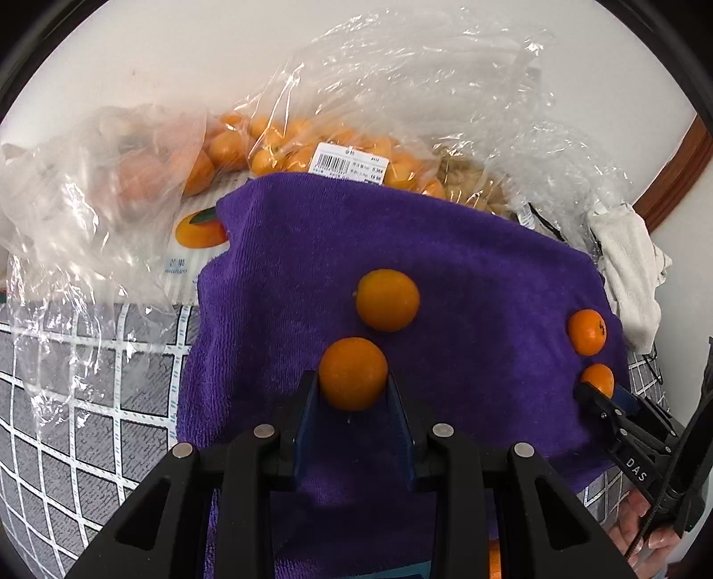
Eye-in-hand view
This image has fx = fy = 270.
In three-dimensional space, how far apart are the small kumquat located at (353,373) and the grey checked cover located at (145,382)? Tell me briefly. About 11.3cm.
Need to know the nearer one: the purple towel located at (468,276) or the small kumquat located at (353,373). Tell me briefly. The small kumquat is the nearer one.
Which of the two, the grey checked cover located at (145,382) or the spot at (459,85), is further from the camera? Tell me briefly. It's the spot at (459,85).
Give me the direct distance from the spot at (459,85) to the purple towel located at (468,276). Tell me briefly. Estimated: 18.8cm.
Can you see whether the spot at (129,354) or the spot at (283,154) is farther from the camera? Tell me briefly. The farther one is the spot at (283,154).
ok so the spot at (421,130) and the spot at (331,449), which one is further away from the camera in this shot
Tell me briefly. The spot at (421,130) sits farther back.
Estimate how far the spot at (331,449) lies from the spot at (129,354) in the physical scene. Tell me briefly. I get 12.3cm.
